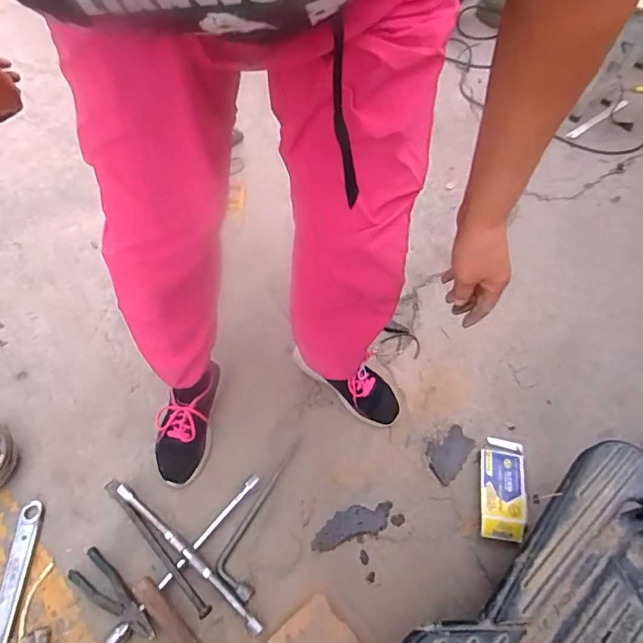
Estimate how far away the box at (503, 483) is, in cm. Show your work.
Endpoints: (503, 439), (503, 541)
Actual size ≈ 19.8 cm
Size in the image = 541 - 439 = 102 px
Focal length ≈ 480 px
Distance from the camera = focal length * actual size / size in the image = 480 * 19.8 / 102 = 93.2 cm
